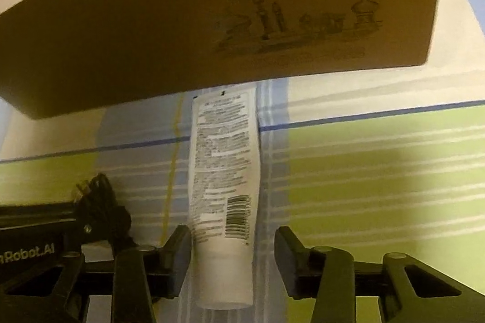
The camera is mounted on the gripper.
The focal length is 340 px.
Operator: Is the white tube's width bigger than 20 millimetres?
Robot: Yes.
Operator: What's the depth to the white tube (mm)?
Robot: ~176 millimetres.
